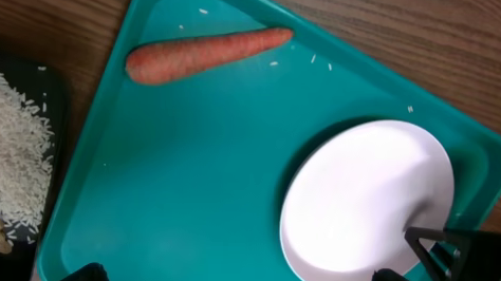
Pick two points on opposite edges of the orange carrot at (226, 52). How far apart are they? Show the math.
Actual span ≈ 11.7 cm
Opposite edges: (126, 68), (280, 44)
Span in the image = √((280 - 126)² + (68 - 44)²) = 156 px
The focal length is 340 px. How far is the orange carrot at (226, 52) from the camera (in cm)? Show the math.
Depth = focal length × actual span / span in the image = 340 × 11.7 / 156 = 25.5 cm
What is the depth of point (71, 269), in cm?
30.5
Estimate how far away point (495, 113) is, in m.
0.353
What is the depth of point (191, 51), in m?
0.244
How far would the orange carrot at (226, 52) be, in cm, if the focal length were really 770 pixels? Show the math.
Depth = focal length × actual span / span in the image = 770 × 11.7 / 156 = 57.8 cm
